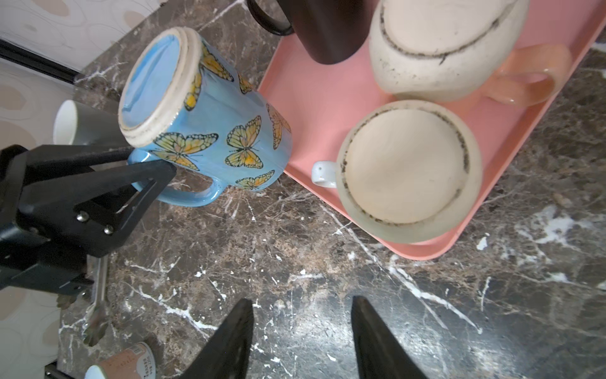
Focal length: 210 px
Prompt: Relative move from jaws to the blue butterfly mug at (196, 119)?
Response: Left by 64mm, then up by 64mm, then forward by 75mm

Prompt: Relative move from jaws to the pink tray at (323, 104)?
Response: Right by 27mm, then up by 57mm, then forward by 205mm

Prompt: Relative move from jaws to the cream mug at (405, 175)?
Response: Right by 59mm, then up by 39mm, then forward by 48mm

